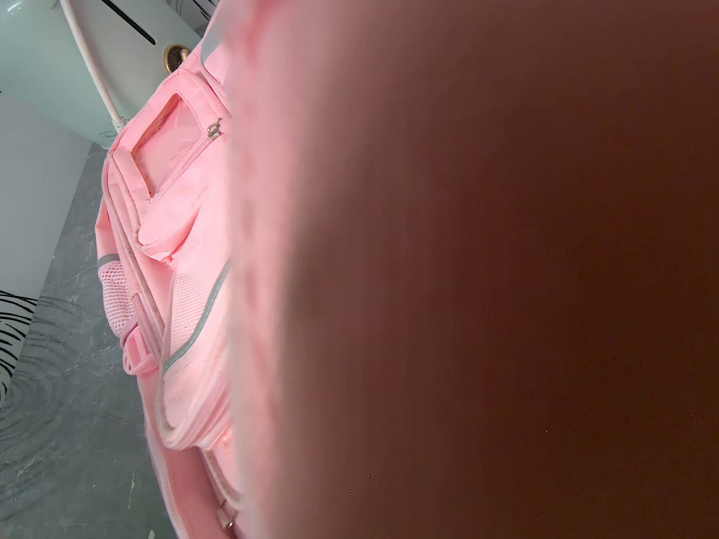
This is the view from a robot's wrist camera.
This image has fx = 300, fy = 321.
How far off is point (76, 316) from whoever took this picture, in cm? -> 37.1 centimeters
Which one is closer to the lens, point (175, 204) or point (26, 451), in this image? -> point (175, 204)
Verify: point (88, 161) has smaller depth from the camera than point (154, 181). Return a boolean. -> false
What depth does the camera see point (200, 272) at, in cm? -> 16.6 centimeters
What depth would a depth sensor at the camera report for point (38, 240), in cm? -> 44.6 centimeters
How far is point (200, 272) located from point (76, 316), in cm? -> 32.8 centimeters
